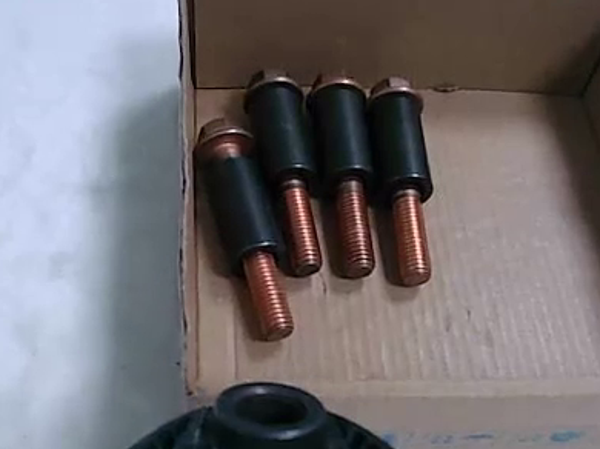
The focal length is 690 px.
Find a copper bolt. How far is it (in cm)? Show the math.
Pixel: (408, 211)
Edges: (406, 189), (416, 284)
Apparent span = sqrt((416 - 406)^2 + (284 - 189)^2) = 96 px
True span: about 3.1 cm
Distance = focal length * true span / apparent span = 690 * 3.1 / 96 = 22.3 cm
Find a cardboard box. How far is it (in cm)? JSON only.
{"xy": [590, 323], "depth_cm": 21.4}
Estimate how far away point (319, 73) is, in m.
0.244
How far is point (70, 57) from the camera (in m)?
0.252
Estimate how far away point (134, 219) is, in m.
0.221
